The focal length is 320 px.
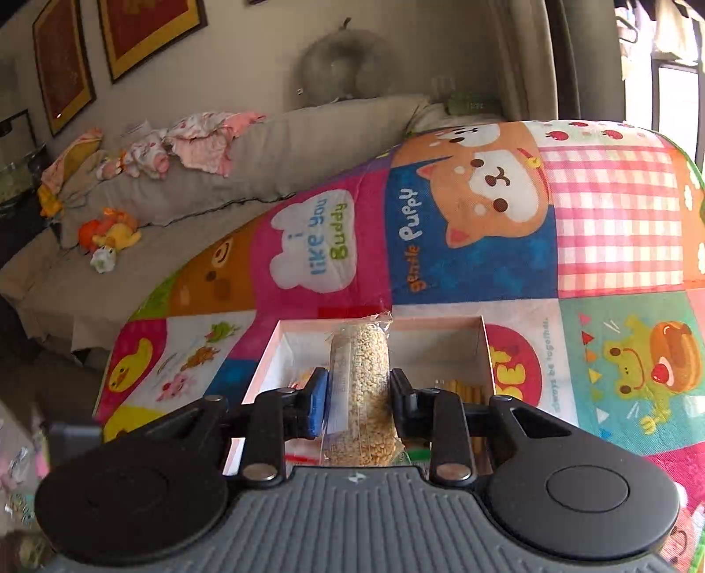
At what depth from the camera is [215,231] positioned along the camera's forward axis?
38.97 inches

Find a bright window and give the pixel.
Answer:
(674, 97)

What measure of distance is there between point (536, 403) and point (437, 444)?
0.25m

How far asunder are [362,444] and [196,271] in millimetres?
477

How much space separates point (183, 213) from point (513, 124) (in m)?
1.25

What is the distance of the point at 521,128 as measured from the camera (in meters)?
0.37

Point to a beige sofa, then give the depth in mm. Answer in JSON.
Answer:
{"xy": [176, 206], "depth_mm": 1193}

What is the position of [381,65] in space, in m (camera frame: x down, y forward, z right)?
(-0.734, 0.848, 0.077)

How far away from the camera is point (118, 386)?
474 mm

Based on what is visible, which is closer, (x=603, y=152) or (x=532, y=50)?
(x=603, y=152)

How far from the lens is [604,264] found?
0.995 feet

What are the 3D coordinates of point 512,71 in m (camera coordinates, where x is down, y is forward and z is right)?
(-0.510, 0.551, 0.348)

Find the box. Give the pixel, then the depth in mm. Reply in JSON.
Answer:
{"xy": [440, 321], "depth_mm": 289}

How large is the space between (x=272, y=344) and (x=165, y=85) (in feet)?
4.94

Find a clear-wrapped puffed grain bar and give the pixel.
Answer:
(363, 388)

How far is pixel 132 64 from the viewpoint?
1.01 m

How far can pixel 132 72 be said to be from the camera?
105.3 centimetres

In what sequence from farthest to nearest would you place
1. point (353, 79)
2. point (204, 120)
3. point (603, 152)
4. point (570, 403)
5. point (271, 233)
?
point (204, 120), point (353, 79), point (271, 233), point (603, 152), point (570, 403)

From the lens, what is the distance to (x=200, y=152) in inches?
40.15

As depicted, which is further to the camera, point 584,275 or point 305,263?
point 305,263

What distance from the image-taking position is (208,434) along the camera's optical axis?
0.227 feet
